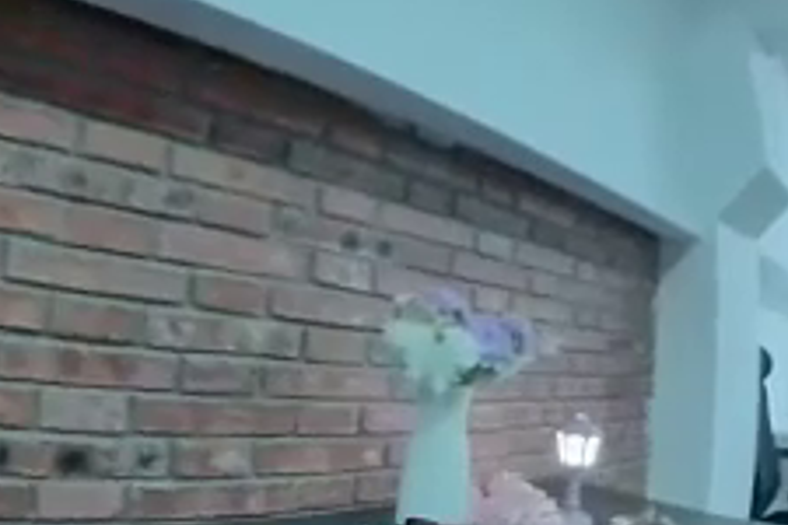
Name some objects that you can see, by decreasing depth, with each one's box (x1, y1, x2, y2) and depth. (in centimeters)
- small lantern lamp: [557, 413, 602, 514]; 78.9 cm
- purple flower bouquet: [385, 287, 536, 399]; 63.7 cm
- white vase: [399, 388, 473, 525]; 63.4 cm

